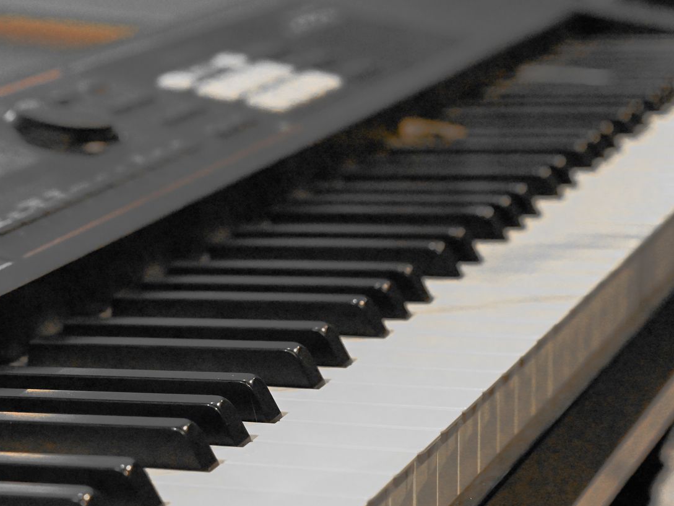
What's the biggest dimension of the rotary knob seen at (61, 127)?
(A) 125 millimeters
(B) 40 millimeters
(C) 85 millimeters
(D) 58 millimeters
B
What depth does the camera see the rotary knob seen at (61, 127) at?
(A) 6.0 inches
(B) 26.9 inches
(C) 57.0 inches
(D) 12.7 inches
B
